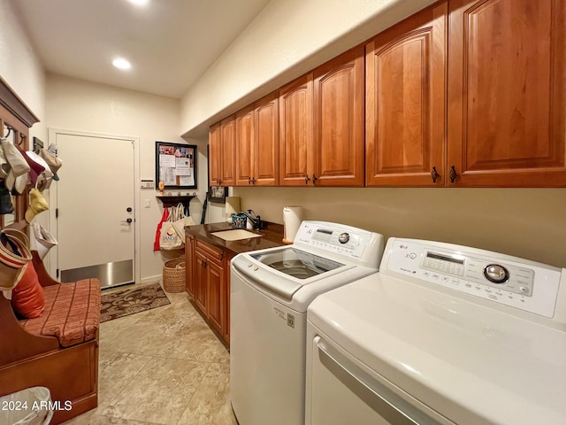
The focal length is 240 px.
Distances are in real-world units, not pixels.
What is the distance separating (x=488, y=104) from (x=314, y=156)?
91cm

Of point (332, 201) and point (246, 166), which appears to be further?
point (246, 166)

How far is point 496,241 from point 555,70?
728mm

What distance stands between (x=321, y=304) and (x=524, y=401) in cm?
54

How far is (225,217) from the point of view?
132 inches

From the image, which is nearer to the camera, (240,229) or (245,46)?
(245,46)

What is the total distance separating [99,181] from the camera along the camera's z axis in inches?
125

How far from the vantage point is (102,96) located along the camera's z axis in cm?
313

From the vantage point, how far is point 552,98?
31.2 inches

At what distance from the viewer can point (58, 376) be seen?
1454 mm

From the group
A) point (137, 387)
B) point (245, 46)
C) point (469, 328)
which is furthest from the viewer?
point (245, 46)

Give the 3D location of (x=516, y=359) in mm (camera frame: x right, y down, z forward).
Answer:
(587, 369, 615)

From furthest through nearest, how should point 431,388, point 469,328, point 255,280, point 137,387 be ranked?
point 137,387 → point 255,280 → point 469,328 → point 431,388

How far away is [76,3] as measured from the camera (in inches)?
70.4

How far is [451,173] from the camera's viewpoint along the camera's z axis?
1014 millimetres

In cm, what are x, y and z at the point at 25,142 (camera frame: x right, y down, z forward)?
(-211, -57, 200)

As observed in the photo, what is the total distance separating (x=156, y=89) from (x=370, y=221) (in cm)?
333

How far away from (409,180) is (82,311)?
223 cm

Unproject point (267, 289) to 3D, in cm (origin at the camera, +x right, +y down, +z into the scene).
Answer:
(-7, 35, 111)

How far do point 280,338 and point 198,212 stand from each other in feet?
10.6

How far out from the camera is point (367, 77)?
4.31 feet

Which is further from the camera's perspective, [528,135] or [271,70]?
[271,70]

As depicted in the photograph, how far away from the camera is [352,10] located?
4.06 feet
